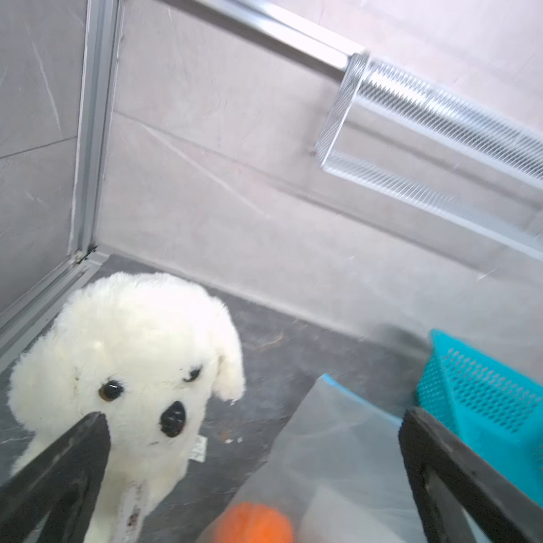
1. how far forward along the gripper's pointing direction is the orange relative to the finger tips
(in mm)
60 mm
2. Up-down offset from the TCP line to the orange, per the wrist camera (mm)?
down by 186 mm
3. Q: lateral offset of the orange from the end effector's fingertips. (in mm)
left by 3 mm
